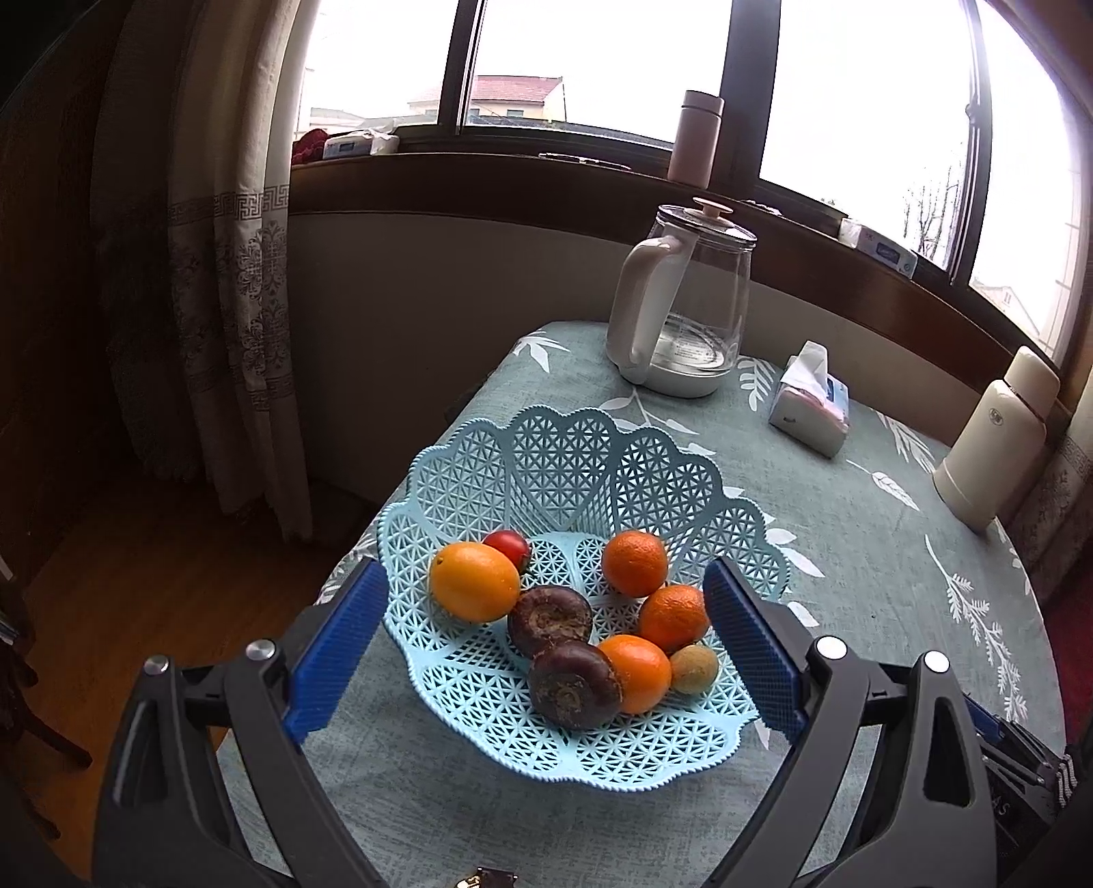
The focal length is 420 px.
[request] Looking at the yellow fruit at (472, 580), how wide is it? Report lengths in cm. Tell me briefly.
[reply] Around 4.3 centimetres, I'd say.
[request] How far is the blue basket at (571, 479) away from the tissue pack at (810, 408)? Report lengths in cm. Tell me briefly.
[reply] I'd say 29.9 centimetres.
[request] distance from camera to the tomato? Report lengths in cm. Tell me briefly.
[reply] I'd estimate 22.1 centimetres.
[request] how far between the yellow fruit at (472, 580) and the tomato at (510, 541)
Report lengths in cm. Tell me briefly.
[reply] I'd say 4.5 centimetres.
